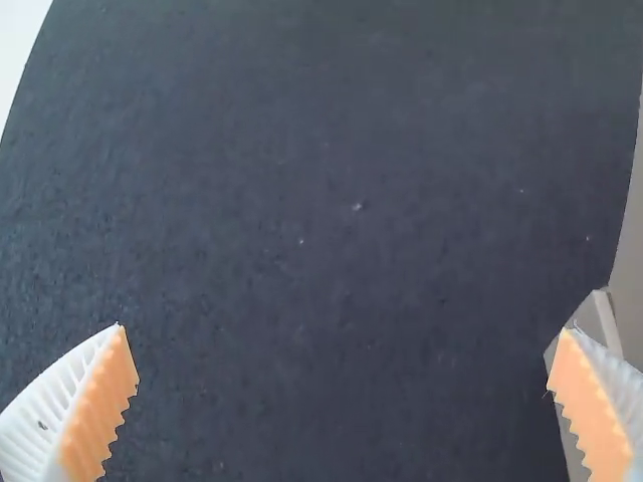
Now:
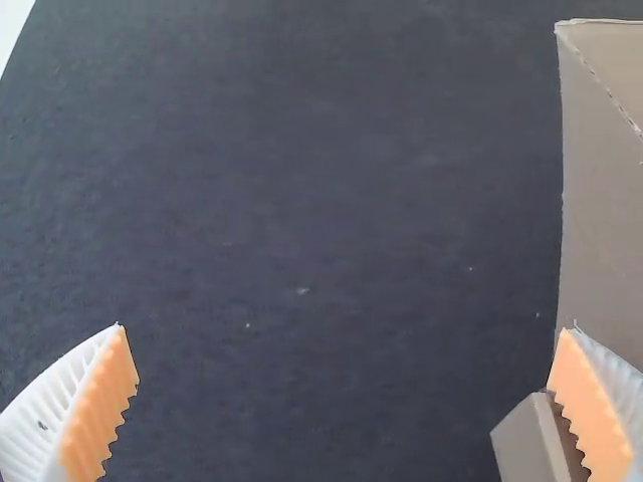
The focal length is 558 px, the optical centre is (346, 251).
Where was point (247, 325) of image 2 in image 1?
[301, 241]
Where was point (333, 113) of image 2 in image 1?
[385, 42]
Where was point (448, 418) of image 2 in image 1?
[503, 336]
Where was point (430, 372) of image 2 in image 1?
[485, 289]
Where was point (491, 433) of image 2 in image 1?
[544, 355]
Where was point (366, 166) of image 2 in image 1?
[419, 90]
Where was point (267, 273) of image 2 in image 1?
[322, 190]
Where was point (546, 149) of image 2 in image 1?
[592, 83]
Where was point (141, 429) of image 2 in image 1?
[186, 349]
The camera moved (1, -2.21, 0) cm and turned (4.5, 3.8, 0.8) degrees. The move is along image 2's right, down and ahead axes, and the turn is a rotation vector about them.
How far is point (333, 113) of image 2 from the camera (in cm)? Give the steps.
Match in image 1: (385, 42)
Lens distortion: too large to triangulate
Depth by eye ≈ 37.4 cm
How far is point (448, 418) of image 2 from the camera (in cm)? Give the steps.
Match in image 1: (503, 336)
Lens distortion: too large to triangulate
Depth by eye ≈ 27.0 cm
